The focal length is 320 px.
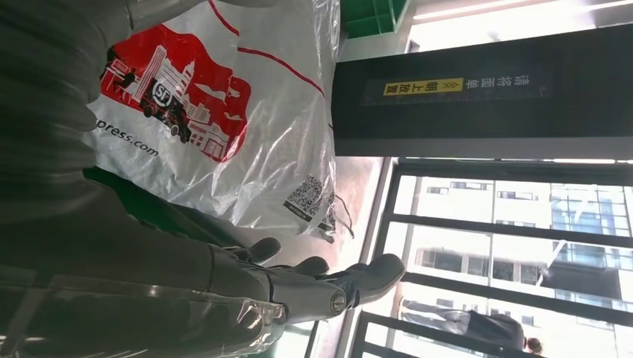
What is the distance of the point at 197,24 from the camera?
0.728ft

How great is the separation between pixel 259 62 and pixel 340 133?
0.551ft

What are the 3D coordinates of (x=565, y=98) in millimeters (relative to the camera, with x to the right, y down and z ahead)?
(247, -84, 314)

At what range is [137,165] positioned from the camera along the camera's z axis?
207 millimetres

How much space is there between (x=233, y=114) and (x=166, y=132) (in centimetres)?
5.7

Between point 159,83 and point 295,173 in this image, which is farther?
point 295,173

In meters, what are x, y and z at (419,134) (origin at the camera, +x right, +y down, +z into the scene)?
(0.116, -0.055, 0.361)

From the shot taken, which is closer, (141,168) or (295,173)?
(141,168)

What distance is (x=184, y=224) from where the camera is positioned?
356 mm

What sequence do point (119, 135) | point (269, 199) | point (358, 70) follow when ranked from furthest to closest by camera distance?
point (358, 70)
point (269, 199)
point (119, 135)

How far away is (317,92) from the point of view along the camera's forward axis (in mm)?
315

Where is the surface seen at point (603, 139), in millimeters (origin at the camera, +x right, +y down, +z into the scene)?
(260, -39, 287)

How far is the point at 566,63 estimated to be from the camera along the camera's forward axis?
0.331 m

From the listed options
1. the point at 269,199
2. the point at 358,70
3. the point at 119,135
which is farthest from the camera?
the point at 358,70

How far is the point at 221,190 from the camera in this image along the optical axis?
0.845ft

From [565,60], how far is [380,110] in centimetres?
19.8

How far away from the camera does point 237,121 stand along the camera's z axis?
25.5cm

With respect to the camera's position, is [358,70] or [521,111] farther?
[358,70]

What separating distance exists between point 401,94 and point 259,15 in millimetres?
207

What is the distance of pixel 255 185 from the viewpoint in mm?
279

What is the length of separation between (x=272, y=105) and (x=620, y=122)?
12.18 inches

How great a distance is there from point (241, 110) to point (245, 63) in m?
0.039

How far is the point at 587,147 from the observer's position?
299 mm
